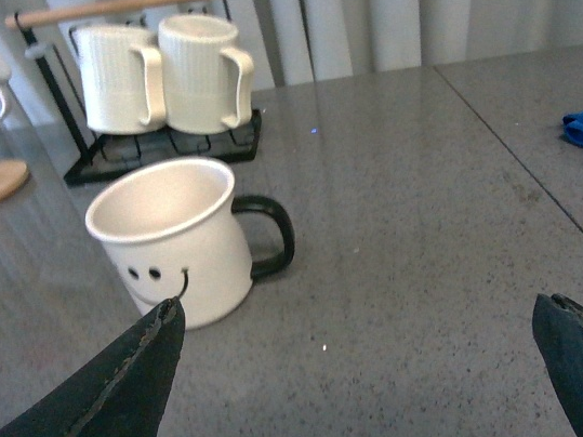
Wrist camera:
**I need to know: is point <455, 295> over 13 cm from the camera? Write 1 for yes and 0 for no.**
1

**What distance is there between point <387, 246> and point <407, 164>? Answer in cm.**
My estimate is 12.7 cm.

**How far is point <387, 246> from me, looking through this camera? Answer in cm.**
Maybe 33.4 cm.

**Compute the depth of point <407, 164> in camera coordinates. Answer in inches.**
It's roughly 16.8 in from the lens.

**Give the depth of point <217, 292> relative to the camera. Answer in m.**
That's 0.285 m.

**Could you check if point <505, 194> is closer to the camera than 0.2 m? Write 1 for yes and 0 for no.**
0

